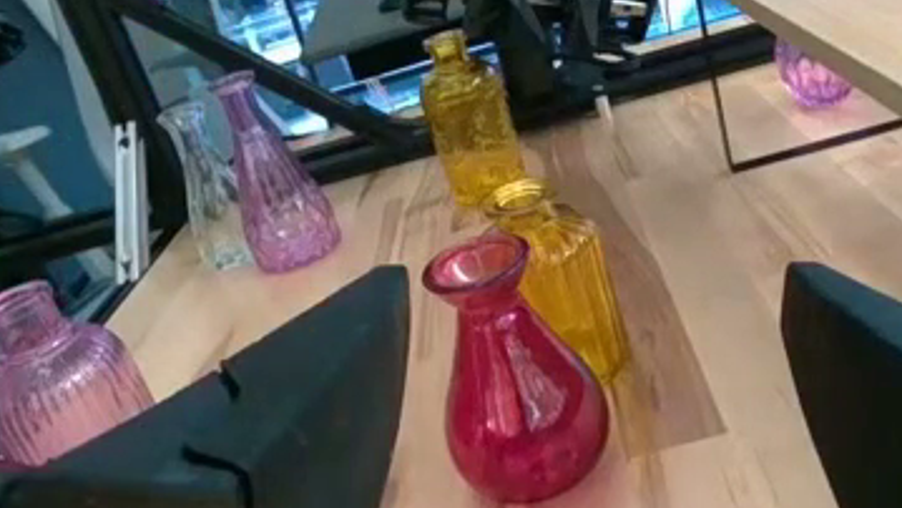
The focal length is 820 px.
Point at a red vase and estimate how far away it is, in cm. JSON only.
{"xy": [528, 416], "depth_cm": 31.4}
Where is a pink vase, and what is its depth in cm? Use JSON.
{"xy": [66, 386], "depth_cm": 33.9}
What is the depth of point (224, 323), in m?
0.558
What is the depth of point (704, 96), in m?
0.713
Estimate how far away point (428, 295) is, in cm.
51.9
